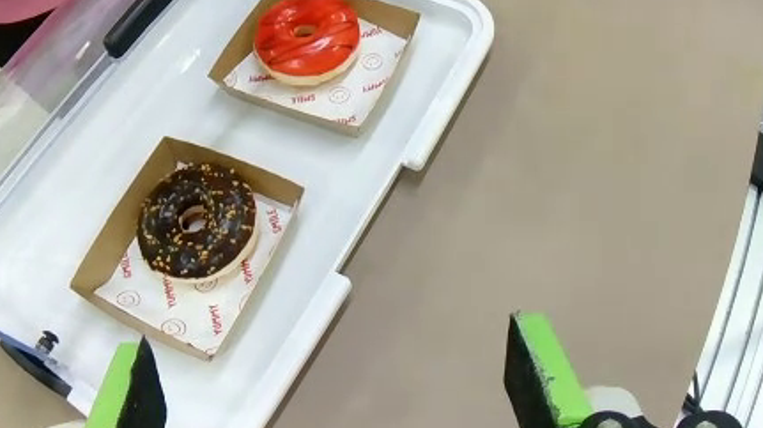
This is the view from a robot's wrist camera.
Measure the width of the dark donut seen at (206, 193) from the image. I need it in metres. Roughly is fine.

Approx. 0.09 metres

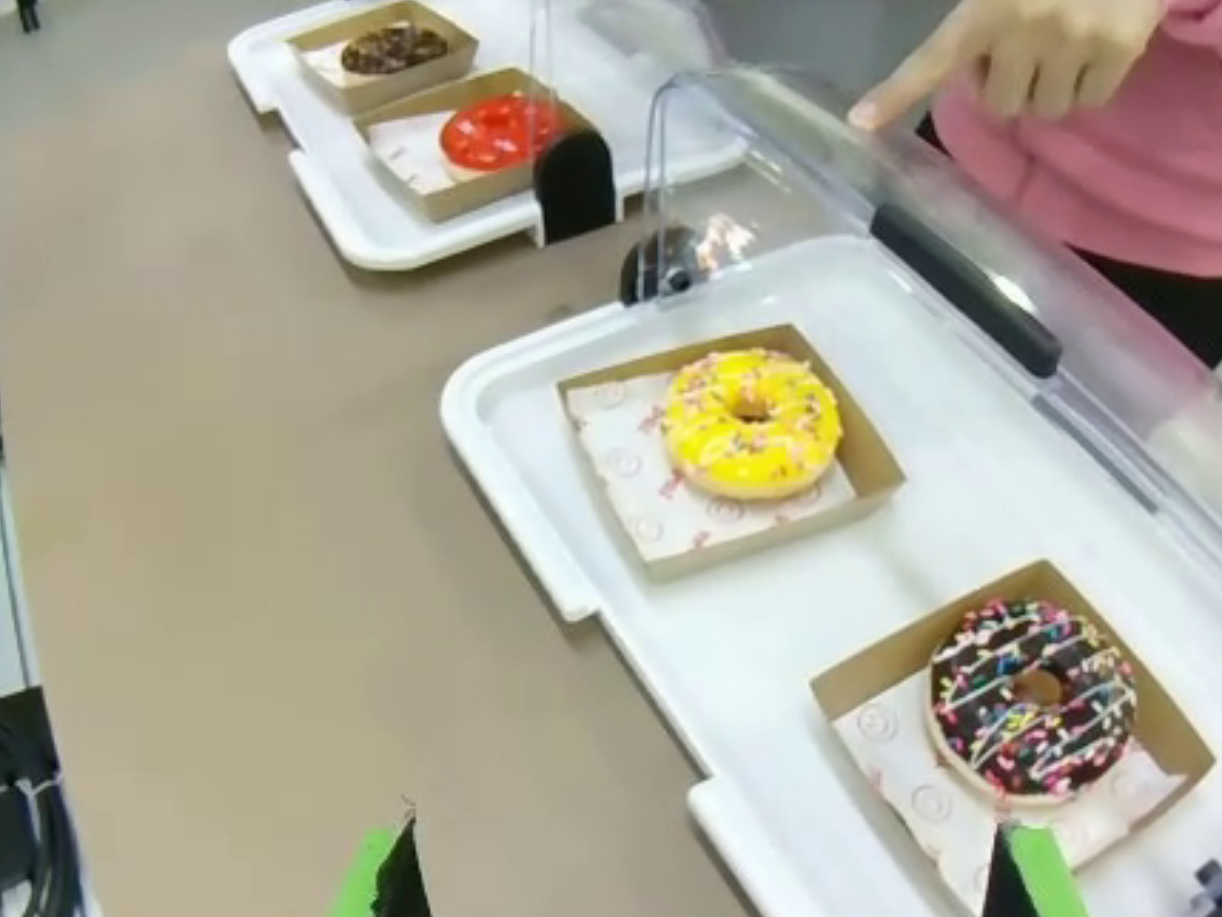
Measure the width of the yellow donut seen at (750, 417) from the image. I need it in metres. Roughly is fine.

Approx. 0.09 metres

